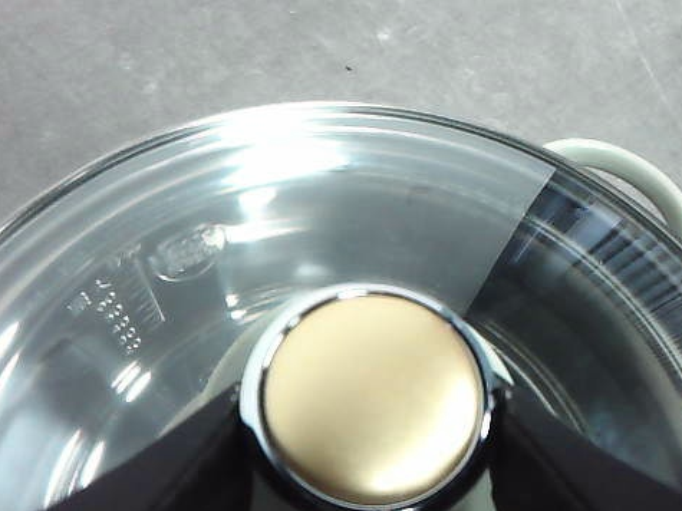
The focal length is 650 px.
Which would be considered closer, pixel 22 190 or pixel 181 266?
pixel 181 266

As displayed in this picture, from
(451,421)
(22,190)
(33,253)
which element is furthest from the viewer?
(22,190)

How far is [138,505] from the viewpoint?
0.083m

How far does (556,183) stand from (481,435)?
129 millimetres

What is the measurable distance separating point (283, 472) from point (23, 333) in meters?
0.122

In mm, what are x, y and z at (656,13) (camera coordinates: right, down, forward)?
(224, -172, 459)

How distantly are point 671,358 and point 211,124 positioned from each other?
6.36 inches

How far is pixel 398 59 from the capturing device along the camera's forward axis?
0.431 m

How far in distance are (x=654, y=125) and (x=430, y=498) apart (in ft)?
1.250

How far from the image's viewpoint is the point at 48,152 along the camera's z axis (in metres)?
0.385

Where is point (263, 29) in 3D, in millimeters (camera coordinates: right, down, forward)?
(-52, -151, 442)

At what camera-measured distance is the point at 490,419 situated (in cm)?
11.2

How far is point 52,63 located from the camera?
420 millimetres

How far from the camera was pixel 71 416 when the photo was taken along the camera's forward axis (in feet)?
0.632

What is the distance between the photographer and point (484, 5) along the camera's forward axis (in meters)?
0.460

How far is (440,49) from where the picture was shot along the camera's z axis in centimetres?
43.7

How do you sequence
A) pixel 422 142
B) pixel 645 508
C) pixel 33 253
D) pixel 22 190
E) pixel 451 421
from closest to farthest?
1. pixel 645 508
2. pixel 451 421
3. pixel 33 253
4. pixel 422 142
5. pixel 22 190

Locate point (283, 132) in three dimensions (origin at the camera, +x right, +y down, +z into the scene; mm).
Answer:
(-19, -41, 218)

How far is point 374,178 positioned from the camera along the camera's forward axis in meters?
0.221

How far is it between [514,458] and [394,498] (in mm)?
22

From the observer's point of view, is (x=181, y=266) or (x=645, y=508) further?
(x=181, y=266)

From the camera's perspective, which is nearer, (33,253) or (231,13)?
(33,253)

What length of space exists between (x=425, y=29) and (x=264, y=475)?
0.399 meters
